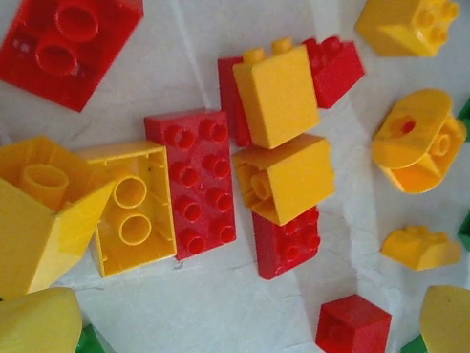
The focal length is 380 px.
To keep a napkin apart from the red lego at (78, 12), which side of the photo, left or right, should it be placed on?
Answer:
right
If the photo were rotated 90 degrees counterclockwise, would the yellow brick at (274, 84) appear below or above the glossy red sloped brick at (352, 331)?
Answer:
below
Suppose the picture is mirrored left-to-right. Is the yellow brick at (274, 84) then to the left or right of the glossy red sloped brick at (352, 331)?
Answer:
right
